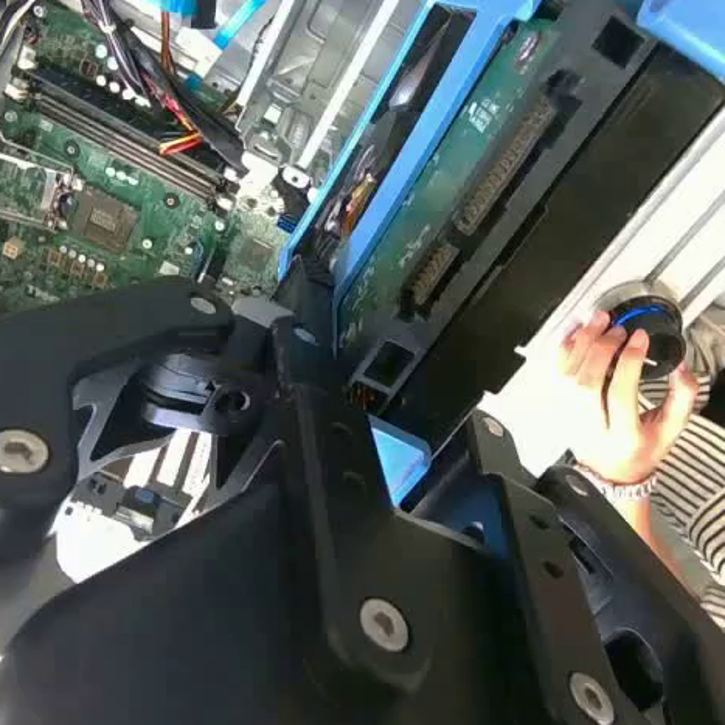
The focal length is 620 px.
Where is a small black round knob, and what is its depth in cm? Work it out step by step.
Pixel: (654, 314)
Edge pixels: (634, 298), (675, 367)
Apparent size = √((675 − 634)² + (367 − 298)²) = 80 px
Physical size ≈ 6.1 cm
Distance from the camera = focal length × physical size / apparent size = 620 × 6.1 / 80 = 47.3 cm
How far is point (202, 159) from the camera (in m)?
0.411
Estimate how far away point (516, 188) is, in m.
0.112
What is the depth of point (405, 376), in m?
0.128
